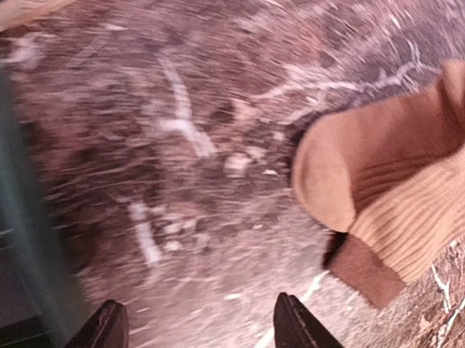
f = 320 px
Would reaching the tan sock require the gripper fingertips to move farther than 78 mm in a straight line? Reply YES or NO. YES.
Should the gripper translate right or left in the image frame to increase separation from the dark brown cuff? Left.
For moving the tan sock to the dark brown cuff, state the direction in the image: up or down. Down.
